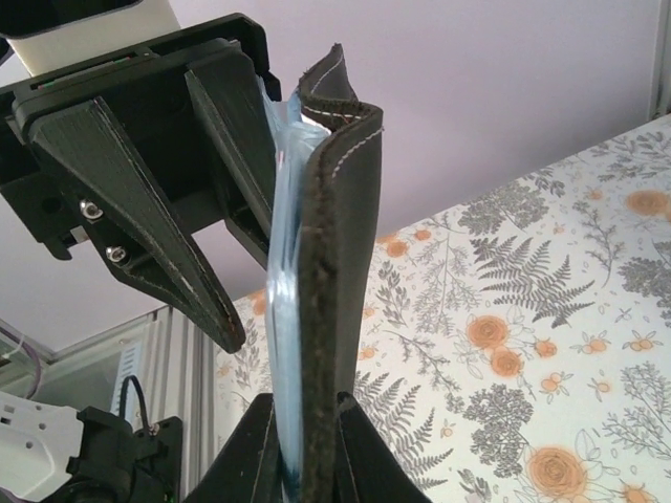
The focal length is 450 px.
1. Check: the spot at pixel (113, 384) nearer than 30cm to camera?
No.
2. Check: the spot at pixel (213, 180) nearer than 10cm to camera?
No.
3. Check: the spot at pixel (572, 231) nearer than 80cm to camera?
Yes.
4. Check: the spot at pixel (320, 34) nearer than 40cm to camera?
No.
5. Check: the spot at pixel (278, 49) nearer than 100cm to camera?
Yes.
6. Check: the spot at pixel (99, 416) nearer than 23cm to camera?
No.
